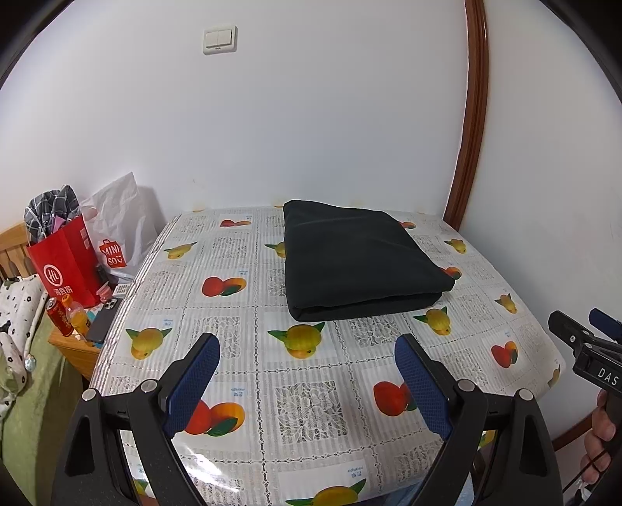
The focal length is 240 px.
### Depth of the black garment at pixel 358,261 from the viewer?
0.375 metres.

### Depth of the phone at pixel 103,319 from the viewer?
0.417 metres.

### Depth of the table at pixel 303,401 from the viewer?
0.257 metres.

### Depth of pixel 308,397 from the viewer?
0.261 metres.

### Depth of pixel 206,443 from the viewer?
0.198 metres.

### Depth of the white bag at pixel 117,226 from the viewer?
0.496 metres.

